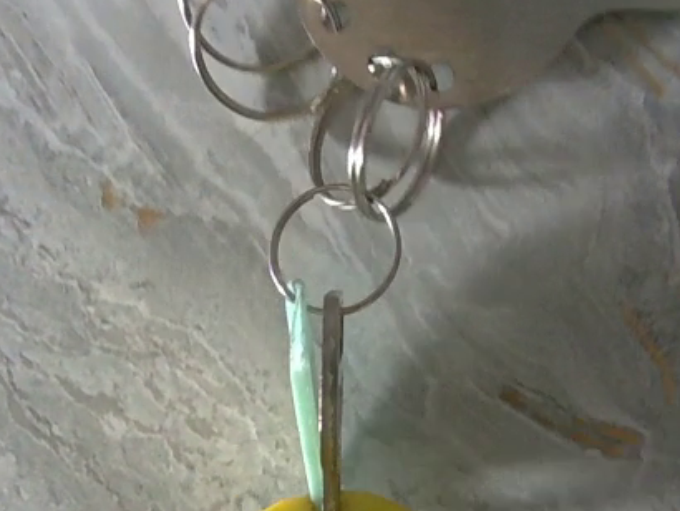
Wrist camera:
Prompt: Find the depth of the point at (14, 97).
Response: 10.9 centimetres

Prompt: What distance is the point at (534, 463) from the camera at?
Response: 10.6 centimetres

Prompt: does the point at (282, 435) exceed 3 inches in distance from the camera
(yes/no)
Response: Yes

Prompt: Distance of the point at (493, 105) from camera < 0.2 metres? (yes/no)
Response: Yes

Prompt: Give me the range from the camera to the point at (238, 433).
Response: 11.1 centimetres

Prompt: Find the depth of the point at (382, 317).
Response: 10.6 centimetres

